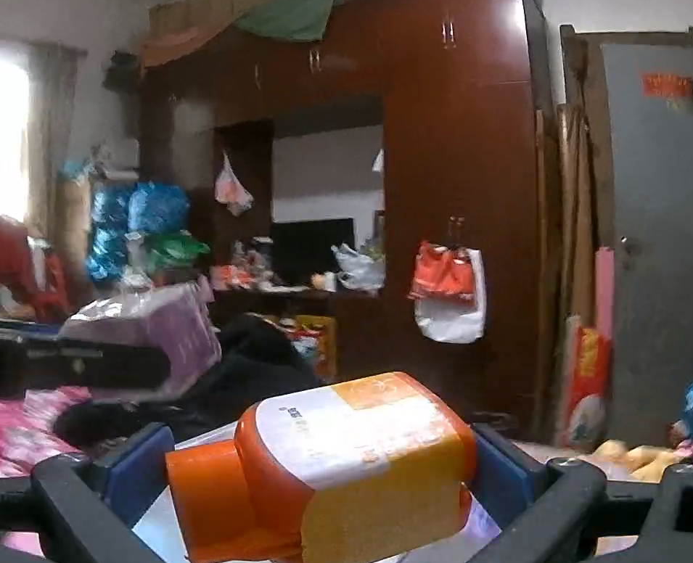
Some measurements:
Can you tell how far the spot at pixel [622, 187] is from the camera (meters)?
=> About 2.35 m.
Under 6 m from the camera, the spot at pixel [406, 274]? Reply YES or NO.
=> YES.
Let me know the depth of the spot at pixel [341, 40]. In meters, please.
=> About 2.75 m.
What's the depth to the spot at pixel [68, 74] (meters)?
=> About 3.46 m.
So how far is the spot at pixel [406, 274] from the spot at pixel [68, 74] (meters)?
=> About 2.91 m.
How far off is the spot at pixel [128, 417] from the spot at pixel [622, 187] (meters)?
=> About 2.31 m.
The spot at pixel [684, 53] and the spot at pixel [232, 331]: which is further from the camera?
=> The spot at pixel [684, 53].
